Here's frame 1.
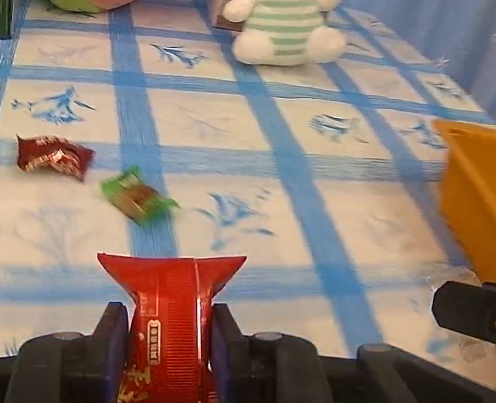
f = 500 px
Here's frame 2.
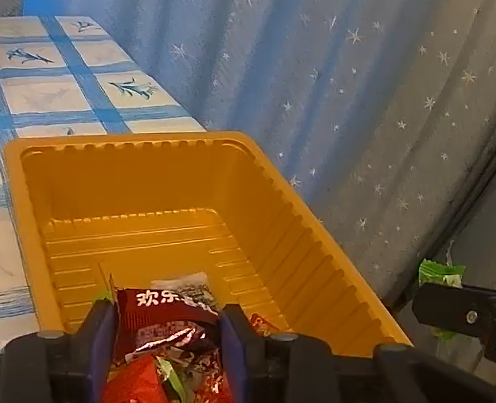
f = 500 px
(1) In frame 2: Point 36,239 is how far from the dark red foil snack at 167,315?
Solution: approximately 16.9 cm
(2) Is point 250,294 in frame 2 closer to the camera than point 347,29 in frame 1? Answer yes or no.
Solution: yes
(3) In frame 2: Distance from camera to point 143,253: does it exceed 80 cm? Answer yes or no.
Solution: no
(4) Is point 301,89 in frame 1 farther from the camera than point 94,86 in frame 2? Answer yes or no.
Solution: no
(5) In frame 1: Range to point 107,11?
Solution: approximately 53.6 cm
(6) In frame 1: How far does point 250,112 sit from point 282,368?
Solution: approximately 36.1 cm
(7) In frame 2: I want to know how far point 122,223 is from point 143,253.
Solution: approximately 3.6 cm
